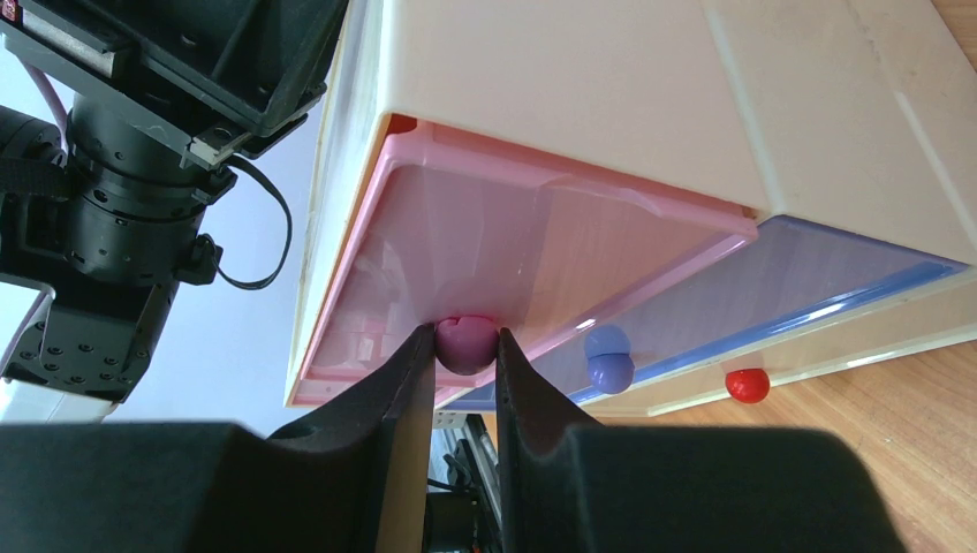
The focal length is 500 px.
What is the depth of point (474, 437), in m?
0.627
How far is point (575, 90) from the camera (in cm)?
9.0
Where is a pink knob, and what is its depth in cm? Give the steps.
Pixel: (467, 341)
Endpoints: (467, 316), (467, 376)
Size in pixels = 376 - 316 = 60 px
True size ≈ 1.7 cm
Depth = focal length * true size / size in pixels = 500 * 1.7 / 60 = 14.2 cm
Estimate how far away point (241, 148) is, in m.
0.188
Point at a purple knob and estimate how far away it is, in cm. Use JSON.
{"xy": [607, 363], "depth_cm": 19.3}
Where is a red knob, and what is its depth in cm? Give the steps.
Pixel: (748, 384)
Endpoints: (726, 386), (770, 386)
Size in pixels = 770 - 726 = 44 px
True size ≈ 1.9 cm
Depth = focal length * true size / size in pixels = 500 * 1.9 / 44 = 21.6 cm
